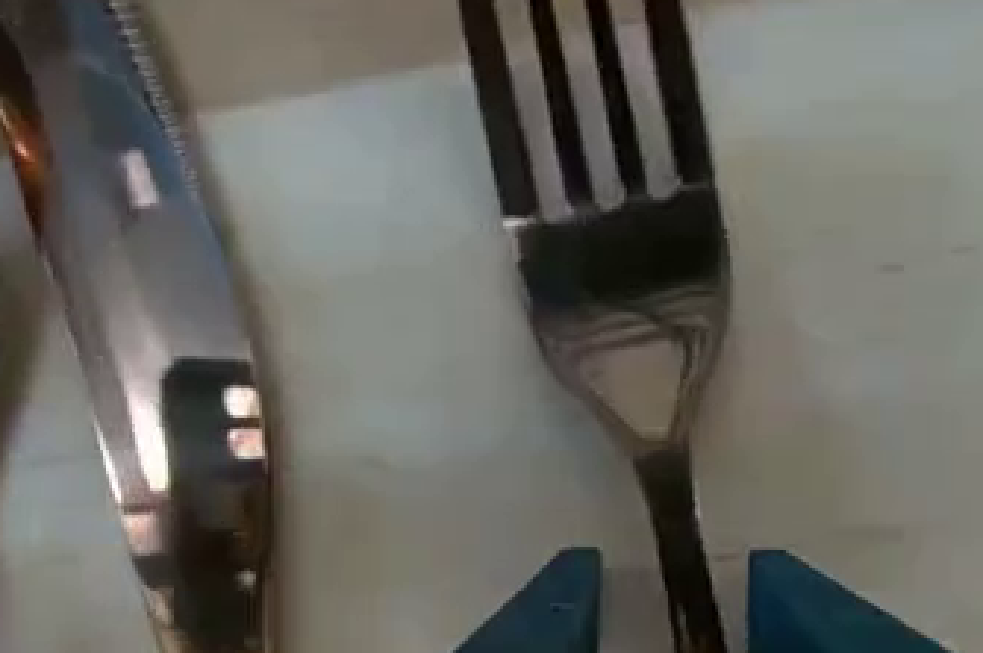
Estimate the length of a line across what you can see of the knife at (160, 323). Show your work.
Actual size ≈ 1.9 cm
Endpoints: (78, 348), (241, 299)
Apparent size = √((241 - 78)² + (348 - 299)²) = 170 px
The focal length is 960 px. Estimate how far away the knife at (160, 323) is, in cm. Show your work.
Distance from the camera = focal length × actual size / apparent size = 960 × 1.9 / 170 = 10.7 cm
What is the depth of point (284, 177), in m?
0.102
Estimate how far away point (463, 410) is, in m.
0.107
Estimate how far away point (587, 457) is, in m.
0.107
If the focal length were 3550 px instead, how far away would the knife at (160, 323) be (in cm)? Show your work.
Distance from the camera = focal length × actual size / apparent size = 3550 × 1.9 / 170 = 39.7 cm
